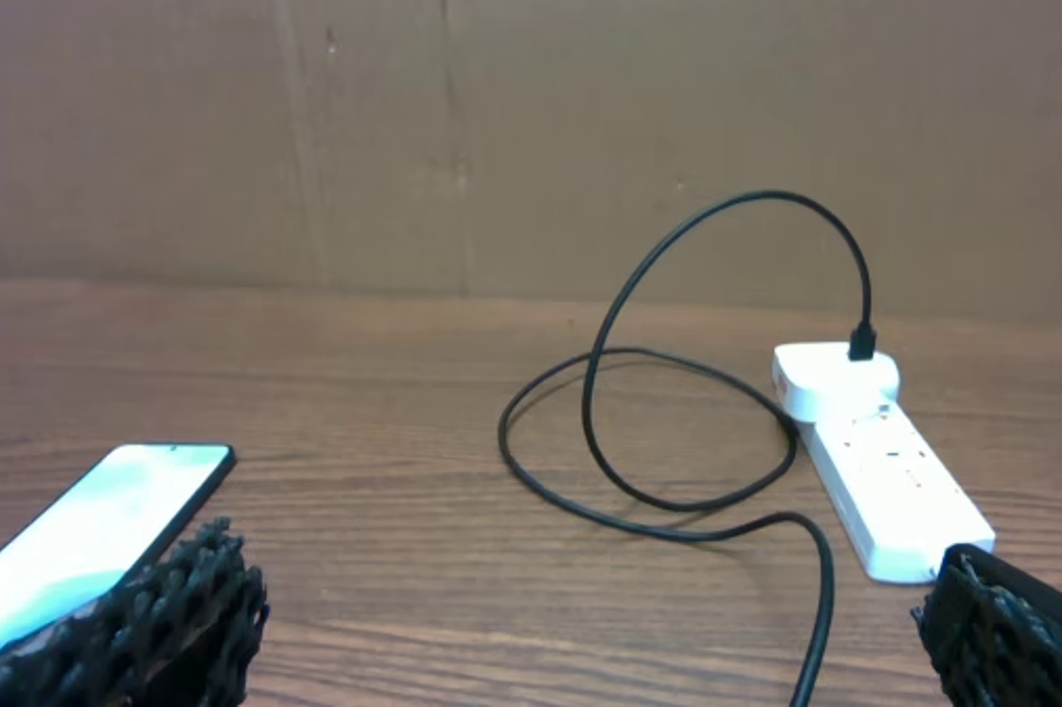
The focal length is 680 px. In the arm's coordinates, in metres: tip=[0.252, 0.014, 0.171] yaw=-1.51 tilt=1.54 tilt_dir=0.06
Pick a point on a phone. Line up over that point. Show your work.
Phone: pixel (118, 517)
Going straight down, the gripper lands: below the image
Offset right in the image ≈ -0.257 m
Offset up in the image ≈ 0.204 m
Image right, in the arm's axes = (cos(yaw), sin(yaw)) = (cos(-1.51), sin(-1.51)) = (0.061, -0.998)
Image up, in the arm's axes = (-sin(yaw), cos(yaw)) = (0.998, 0.061)
Move = offset right * image right + offset up * image up = -0.257 * (0.061, -0.998) + 0.204 * (0.998, 0.061) = (0.188, 0.269) m
Target = tip + move = (0.252, 0.014) + (0.188, 0.269) = (0.440, 0.283) m
Distance to move = sqrt(0.188^2 + 0.269^2) = 0.328 m
Lined up before the move (within 0.02 m)? 0.328 >= 0.02, so no
